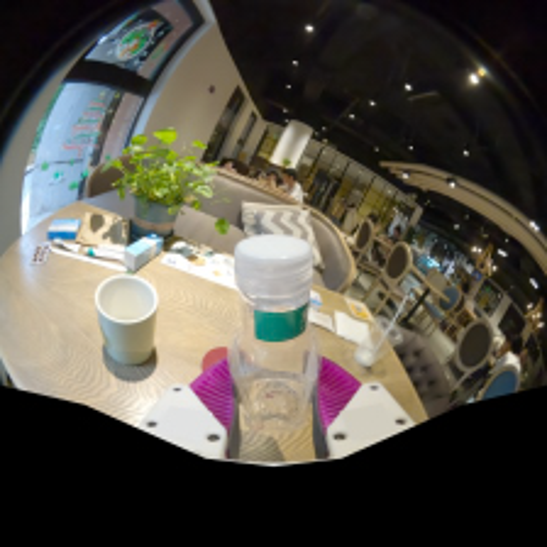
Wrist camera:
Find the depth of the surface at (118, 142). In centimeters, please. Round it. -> 113
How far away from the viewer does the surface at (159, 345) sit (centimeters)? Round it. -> 28
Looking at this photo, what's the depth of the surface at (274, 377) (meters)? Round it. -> 0.10
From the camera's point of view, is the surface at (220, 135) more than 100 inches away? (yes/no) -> yes
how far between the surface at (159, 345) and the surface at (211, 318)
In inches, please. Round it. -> 5
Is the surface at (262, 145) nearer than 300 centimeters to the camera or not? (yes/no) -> no
